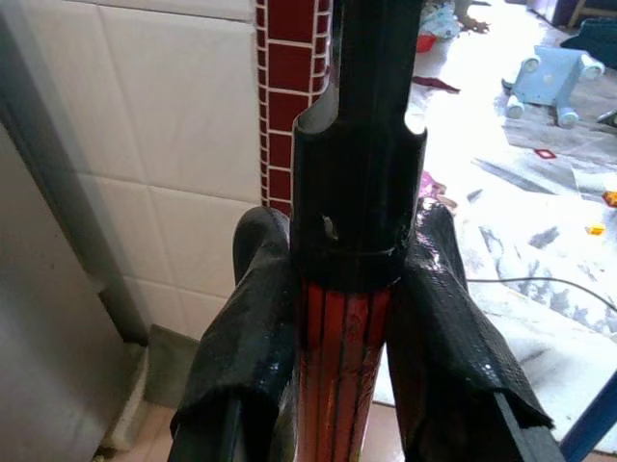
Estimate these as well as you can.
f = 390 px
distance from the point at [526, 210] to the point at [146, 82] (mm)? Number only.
1309
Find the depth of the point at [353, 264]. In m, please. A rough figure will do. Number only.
0.07
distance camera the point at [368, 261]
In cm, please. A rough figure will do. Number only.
7
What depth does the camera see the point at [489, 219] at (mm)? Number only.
1322
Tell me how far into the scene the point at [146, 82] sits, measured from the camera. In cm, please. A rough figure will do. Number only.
48
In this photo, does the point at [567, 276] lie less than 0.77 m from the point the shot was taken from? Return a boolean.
False
